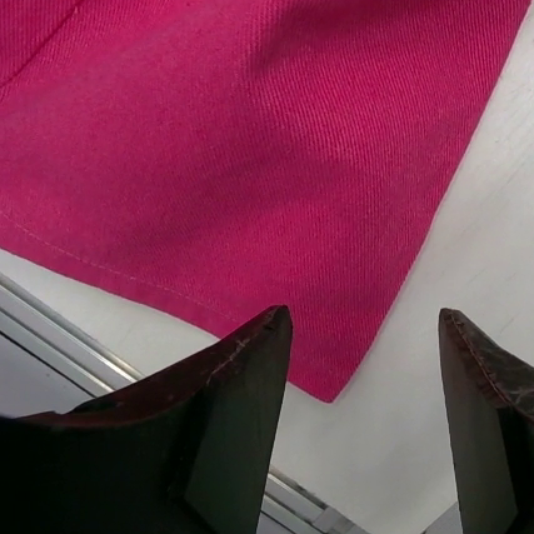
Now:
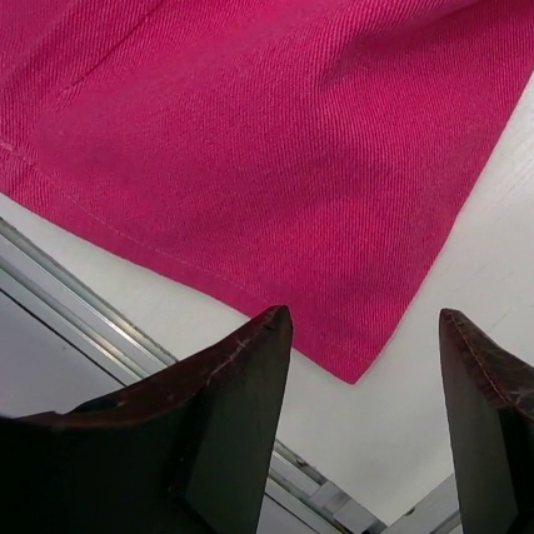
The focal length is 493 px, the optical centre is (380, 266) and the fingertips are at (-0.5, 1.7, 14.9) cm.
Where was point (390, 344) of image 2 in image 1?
[369, 359]
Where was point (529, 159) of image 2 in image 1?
[529, 144]
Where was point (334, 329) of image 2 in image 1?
[304, 345]
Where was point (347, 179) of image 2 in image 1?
[299, 178]
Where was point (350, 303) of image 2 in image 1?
[319, 315]
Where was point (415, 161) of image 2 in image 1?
[378, 154]
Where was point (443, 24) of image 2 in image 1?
out of view
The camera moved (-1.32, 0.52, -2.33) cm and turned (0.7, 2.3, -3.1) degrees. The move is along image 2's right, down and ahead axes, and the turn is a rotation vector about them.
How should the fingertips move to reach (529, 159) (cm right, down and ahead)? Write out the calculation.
Same point in image 1: (529, 144)
Lens distortion: small
Corrected for the turn = (529, 144) rotated by (-0.7, -2.3, 3.1) degrees = (513, 159)
Disparity in x = 513 - 529 = -16 px
Pixels from centre = 513 - 380 = 133 px
Depth = (focal length · move right - pixels from centre · move ahead) / disparity = (493 · (-1.32) - 133 · (-2.33)) / (-16) = (-650.76 - (-309.89)) / (-16) = -340.87 / (-16) = 21.3 cm
Right of the camera = (x - centre x) · depth / focal length = (529 - 380) · 21.3 / 493 = 6.4 cm
Down from the camera = (y - centre y) · depth / focal length = (159 - 266) · 21.3 / 493 = -4.6 cm
Offset = (right, down, depth) - fingertips = (6.4, -4.6, 21.3) - (-0.5, 1.7, 14.9) = (6.9, -6.3, 6.4) cm
Between the fingers? no
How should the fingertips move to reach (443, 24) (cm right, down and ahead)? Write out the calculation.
Same point in image 1: out of view, so can't triangulate
Estimated depth ≈ 20.1 cm
Right of the camera = (x - centre x) · depth / focal length = (443 - 380) · 20.1 / 493 = 2.6 cm
Down from the camera = (y - centre y) · depth / focal length = (24 - 266) · 20.1 / 493 = -9.9 cm
Offset = (right, down, depth) - fingertips = (2.6, -9.9, 20.1) - (-0.5, 1.7, 14.9) = (3.1, -11.6, 5.2) cm
Between the fingers? no
